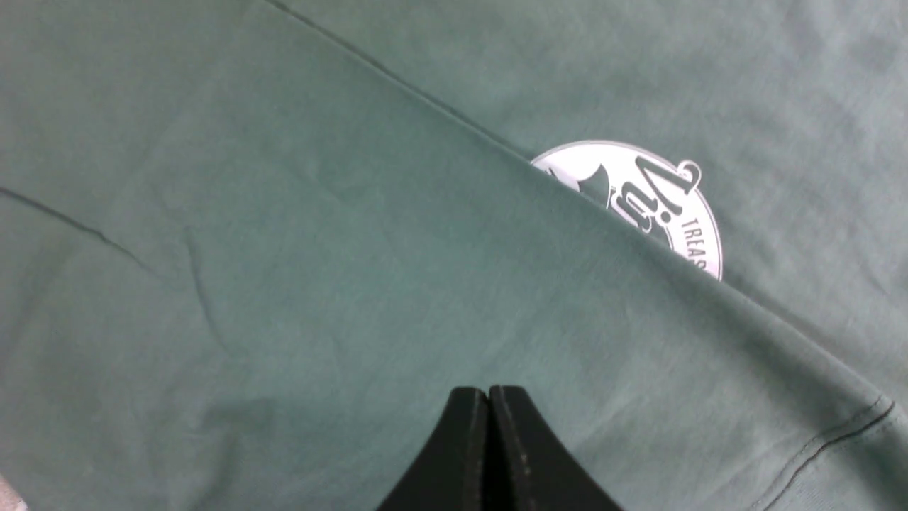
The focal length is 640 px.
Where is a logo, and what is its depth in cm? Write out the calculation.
Location: (628, 179)
Edges: (626, 220), (664, 159)
Size in pixels = √((664 - 626)² + (220 - 159)²) = 72 px
Real size ≈ 2.6 cm
Distance from the camera = focal length × real size / size in pixels = 640 × 2.6 / 72 = 23.1 cm
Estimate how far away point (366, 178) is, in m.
0.222
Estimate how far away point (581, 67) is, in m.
0.228
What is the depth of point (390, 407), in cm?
21.4
